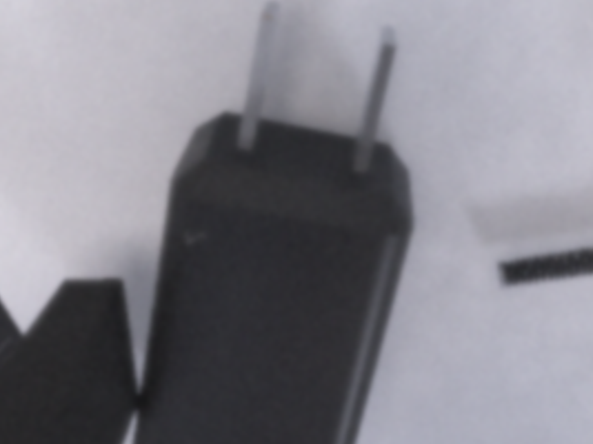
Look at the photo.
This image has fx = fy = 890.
1. In this photo, does the plug seen at <272, 303> lie less than 2.3 inches from the point the shot was taken from? Write 1 for yes and 0 for no.
0
2. Camera distance of the spot at pixel <136, 267>? In inches, please.
4.7 inches
3. depth of the spot at pixel <36, 163>
In inches, please.
4.5 inches
4. How much is the distance from the spot at pixel <138, 198> to the plug seen at <272, 303>? In inches, please.
1.1 inches
5. Report the depth value at the spot at pixel <138, 198>. In inches, please.
4.5 inches
6. The spot at pixel <560, 34> — depth? In inches, please.
4.0 inches
7. Along the viewing direction, how far away is the spot at pixel <103, 163>? In inches, please.
4.5 inches
8. Tell me the distance between the spot at pixel <136, 267> and the spot at pixel <103, 163>. In inches, please.
0.6 inches
